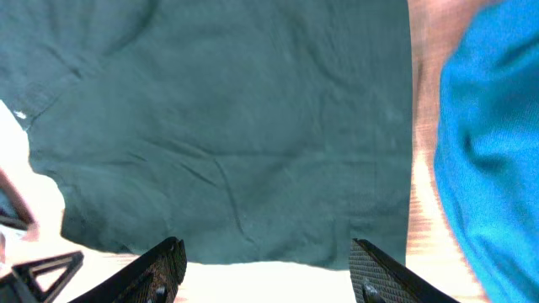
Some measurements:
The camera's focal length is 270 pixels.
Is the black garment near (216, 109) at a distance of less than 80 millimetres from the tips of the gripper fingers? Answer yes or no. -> no
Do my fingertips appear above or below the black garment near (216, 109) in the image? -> below
